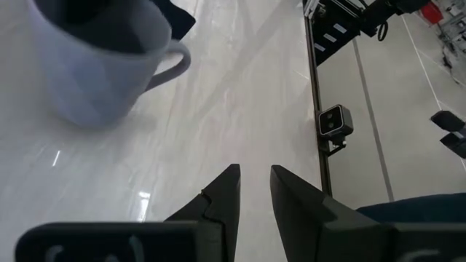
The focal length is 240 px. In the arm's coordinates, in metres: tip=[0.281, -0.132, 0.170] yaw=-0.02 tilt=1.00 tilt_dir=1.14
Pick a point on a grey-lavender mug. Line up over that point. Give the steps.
Grey-lavender mug: at (105, 77)
Spot straight below the gripper: (156, 227)
Gap right in the picture: about -0.078 m
Gap up in the picture: about 0.081 m
Picture right, in the arm's axes = (cos(yaw), sin(yaw)) = (cos(-0.02), sin(-0.02)) = (1.000, -0.020)
Picture up, in the arm's axes = (-sin(yaw), cos(yaw)) = (0.020, 1.000)
Move = gap right * picture right + gap up * picture up = -0.078 * (1.000, -0.020) + 0.081 * (0.020, 1.000) = (-0.076, 0.083) m
New position = tip + move = (0.281, -0.132) + (-0.076, 0.083) = (0.205, -0.049) m
Distance to move = sqrt((-0.076)^2 + 0.083^2) = 0.113 m
Lined up before the move (within 0.02 m)? 0.113 >= 0.02, so no
